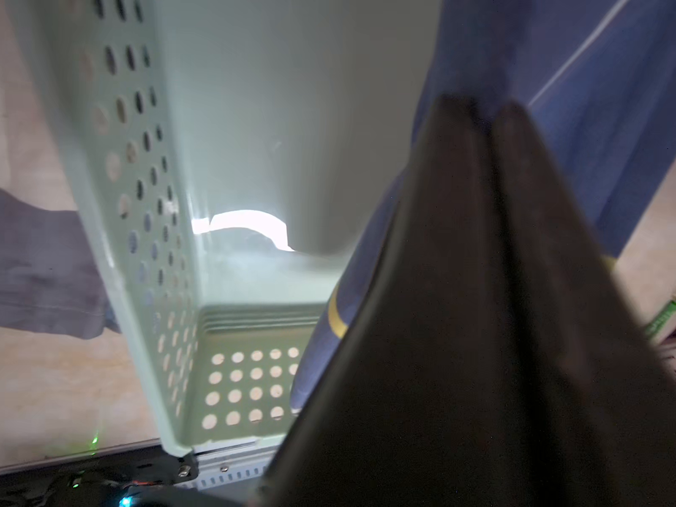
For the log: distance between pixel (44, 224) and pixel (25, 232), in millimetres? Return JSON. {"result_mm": 11}
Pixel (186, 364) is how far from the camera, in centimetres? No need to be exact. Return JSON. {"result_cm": 21}
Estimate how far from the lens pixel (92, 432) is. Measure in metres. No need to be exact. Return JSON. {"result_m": 0.30}
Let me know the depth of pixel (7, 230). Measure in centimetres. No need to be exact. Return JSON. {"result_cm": 17}
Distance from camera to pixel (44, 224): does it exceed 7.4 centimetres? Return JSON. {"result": true}
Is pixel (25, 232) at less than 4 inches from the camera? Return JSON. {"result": false}
